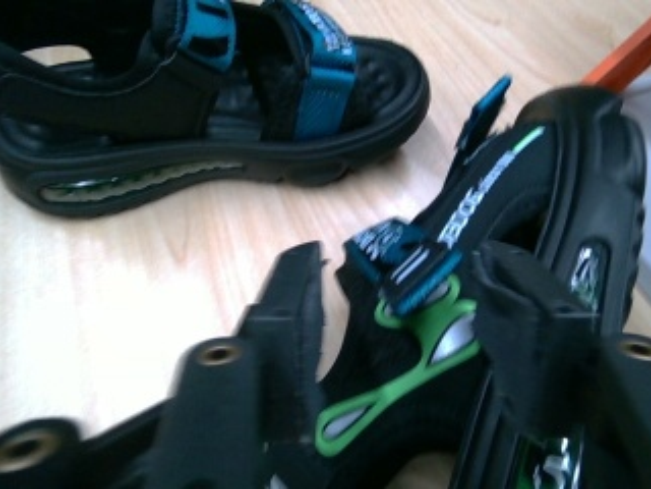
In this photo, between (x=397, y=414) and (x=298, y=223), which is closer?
(x=397, y=414)

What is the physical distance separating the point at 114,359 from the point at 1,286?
5.9 cm

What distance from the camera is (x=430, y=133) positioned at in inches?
9.16

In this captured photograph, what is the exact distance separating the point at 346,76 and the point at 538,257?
11.0 cm

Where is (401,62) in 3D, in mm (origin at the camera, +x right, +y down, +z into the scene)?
(37, -87, 208)

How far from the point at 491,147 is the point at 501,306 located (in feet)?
0.24

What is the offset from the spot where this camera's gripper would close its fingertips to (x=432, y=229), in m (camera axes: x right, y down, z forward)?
(0.012, -0.011, 0.013)

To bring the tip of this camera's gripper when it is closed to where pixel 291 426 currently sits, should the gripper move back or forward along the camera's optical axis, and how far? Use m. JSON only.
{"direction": "back", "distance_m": 0.039}

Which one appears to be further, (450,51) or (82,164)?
(450,51)

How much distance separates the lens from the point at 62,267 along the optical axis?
0.621 ft

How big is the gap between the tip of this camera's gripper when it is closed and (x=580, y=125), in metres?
0.07

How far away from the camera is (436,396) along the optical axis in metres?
0.10

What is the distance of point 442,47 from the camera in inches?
10.76

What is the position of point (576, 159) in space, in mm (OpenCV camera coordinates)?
(69, -23, 115)

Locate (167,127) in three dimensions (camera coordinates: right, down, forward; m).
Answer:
(-0.061, -0.046, 0.178)

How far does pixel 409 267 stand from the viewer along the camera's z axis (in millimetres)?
115

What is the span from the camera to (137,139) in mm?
182

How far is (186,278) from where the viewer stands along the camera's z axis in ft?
0.61

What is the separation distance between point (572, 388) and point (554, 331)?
11mm

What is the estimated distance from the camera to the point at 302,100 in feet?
0.60

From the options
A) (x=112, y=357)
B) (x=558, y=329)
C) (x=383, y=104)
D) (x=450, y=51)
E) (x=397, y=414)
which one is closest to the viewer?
(x=558, y=329)

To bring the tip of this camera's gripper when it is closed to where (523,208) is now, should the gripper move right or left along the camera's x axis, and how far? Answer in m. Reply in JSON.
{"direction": "right", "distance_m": 0.036}

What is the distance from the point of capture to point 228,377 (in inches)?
2.43

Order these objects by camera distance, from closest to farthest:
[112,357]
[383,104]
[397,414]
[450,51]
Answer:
[397,414], [112,357], [383,104], [450,51]

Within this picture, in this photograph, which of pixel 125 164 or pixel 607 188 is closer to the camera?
pixel 607 188

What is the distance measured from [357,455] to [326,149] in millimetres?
128
